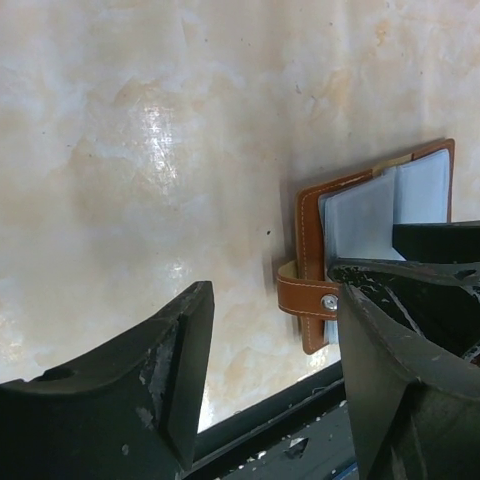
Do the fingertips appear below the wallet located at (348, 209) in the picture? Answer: Yes.
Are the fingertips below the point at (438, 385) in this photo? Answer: No.
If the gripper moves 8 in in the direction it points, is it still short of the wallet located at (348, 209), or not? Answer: No
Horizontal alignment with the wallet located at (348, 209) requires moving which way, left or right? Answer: Right, as far as I can tell.
